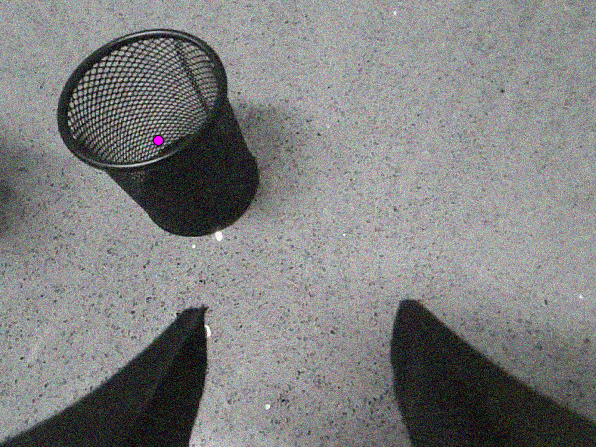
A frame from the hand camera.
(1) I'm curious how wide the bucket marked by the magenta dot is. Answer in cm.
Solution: 8.3
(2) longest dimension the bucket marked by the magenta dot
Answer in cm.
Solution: 12.6
